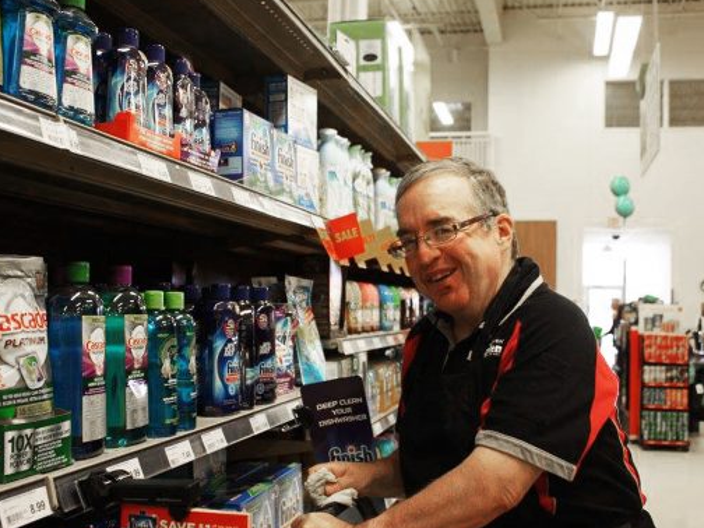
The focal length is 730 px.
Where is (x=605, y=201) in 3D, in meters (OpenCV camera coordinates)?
(4.70, -1.15, 13.59)

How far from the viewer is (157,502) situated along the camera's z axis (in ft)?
4.35

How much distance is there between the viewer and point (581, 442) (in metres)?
1.38

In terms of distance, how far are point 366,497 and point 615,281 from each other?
48.0 ft

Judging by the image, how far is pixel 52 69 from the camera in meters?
1.19

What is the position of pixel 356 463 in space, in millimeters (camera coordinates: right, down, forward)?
(12, 499, 1832)

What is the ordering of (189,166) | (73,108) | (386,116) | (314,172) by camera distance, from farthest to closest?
(386,116) > (314,172) > (189,166) > (73,108)

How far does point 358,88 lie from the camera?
9.13ft

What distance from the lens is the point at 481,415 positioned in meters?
1.51

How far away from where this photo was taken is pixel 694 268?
13434 millimetres

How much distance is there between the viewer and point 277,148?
82.1 inches

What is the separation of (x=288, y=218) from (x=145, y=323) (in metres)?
0.65

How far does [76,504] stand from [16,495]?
0.43ft

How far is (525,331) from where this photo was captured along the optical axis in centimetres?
147

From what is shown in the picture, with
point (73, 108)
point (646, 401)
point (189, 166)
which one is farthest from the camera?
point (646, 401)

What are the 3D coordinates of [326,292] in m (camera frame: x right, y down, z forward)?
(-0.10, 0.11, 2.69)

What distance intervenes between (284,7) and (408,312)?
2.47 metres

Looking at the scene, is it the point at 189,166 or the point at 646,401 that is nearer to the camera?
the point at 189,166

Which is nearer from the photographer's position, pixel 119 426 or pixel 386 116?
pixel 119 426

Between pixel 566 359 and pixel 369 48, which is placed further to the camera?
pixel 369 48

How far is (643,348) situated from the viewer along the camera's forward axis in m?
8.12

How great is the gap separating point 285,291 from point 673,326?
277 inches

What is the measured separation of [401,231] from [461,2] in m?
12.5
